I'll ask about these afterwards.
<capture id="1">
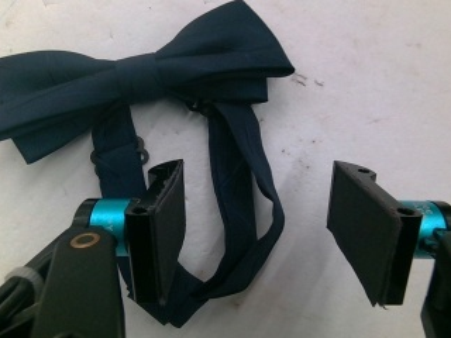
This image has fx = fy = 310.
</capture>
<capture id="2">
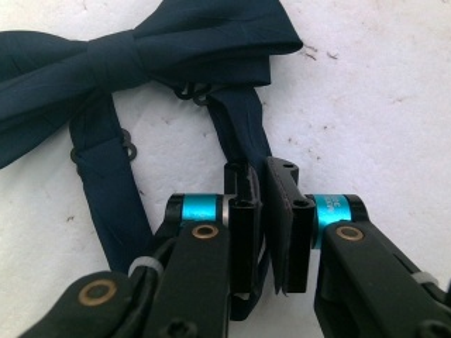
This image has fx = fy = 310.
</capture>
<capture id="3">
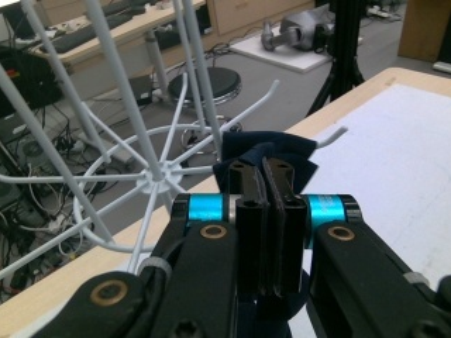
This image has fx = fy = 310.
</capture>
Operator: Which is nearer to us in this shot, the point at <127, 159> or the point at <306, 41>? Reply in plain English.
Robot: Of the point at <127, 159> and the point at <306, 41>, the shallower in depth is the point at <127, 159>.
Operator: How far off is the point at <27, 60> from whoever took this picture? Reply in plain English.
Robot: The point at <27, 60> has a depth from the camera of 2140 mm.
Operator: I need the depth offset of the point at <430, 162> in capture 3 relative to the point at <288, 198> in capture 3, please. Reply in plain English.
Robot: Taking the point at <288, 198> in capture 3 as the reference, the point at <430, 162> in capture 3 is farther away by 350 mm.
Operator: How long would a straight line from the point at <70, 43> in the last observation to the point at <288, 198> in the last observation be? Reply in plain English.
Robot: The point at <70, 43> in the last observation and the point at <288, 198> in the last observation sit about 1361 mm from each other.
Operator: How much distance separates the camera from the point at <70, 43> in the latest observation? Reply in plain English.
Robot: The distance between the lens and the point at <70, 43> in the latest observation is 1190 mm.
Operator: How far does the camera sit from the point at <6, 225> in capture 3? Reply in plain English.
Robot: The z-distance from the camera to the point at <6, 225> in capture 3 is 1238 mm.
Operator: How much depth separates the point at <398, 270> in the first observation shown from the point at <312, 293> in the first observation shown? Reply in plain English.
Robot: Measured from the camera, the point at <312, 293> in the first observation shown sits behind the point at <398, 270> in the first observation shown by 50 mm.
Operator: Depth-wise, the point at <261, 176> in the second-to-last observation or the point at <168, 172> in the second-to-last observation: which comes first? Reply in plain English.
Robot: Of the point at <168, 172> in the second-to-last observation and the point at <261, 176> in the second-to-last observation, the one nearer the lens is the point at <261, 176> in the second-to-last observation.
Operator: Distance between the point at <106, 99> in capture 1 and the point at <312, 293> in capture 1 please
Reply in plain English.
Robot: As the crow flies, the point at <106, 99> in capture 1 to the point at <312, 293> in capture 1 is 111 mm.
